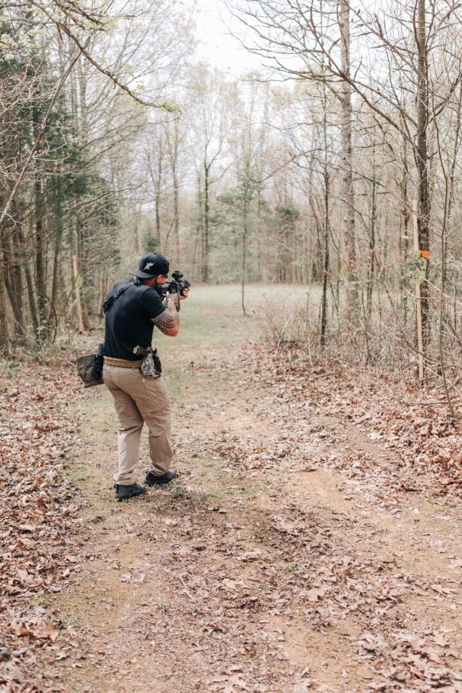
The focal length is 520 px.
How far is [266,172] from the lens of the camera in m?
22.5

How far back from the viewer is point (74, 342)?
52.6ft

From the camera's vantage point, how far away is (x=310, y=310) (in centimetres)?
1259

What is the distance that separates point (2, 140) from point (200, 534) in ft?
31.5

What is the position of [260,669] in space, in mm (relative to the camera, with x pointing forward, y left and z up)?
(3338, -191, -2064)

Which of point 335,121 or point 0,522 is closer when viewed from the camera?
point 0,522

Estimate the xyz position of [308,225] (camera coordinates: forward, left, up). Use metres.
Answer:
(12.24, -1.81, 2.83)

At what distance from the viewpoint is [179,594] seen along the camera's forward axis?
407 centimetres

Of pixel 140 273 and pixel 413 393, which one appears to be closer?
pixel 140 273

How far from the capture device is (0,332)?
12000 millimetres

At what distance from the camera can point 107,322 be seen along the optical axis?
554 centimetres

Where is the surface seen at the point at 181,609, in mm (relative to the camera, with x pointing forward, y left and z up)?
(3896, 371, -1964)

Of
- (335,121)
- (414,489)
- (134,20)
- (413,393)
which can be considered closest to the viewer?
(414,489)

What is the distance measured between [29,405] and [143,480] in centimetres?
391

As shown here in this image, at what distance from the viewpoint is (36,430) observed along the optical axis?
25.7 ft

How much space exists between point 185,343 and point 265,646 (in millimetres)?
13244

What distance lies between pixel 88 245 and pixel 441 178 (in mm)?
11778

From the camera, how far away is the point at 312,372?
35.9 feet

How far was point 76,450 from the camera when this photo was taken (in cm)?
721

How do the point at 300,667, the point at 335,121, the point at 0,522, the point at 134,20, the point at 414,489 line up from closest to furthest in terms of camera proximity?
the point at 300,667
the point at 0,522
the point at 414,489
the point at 335,121
the point at 134,20

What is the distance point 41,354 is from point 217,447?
7072 mm

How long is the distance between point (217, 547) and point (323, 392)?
5.32 meters

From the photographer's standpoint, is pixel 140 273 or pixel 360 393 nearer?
pixel 140 273
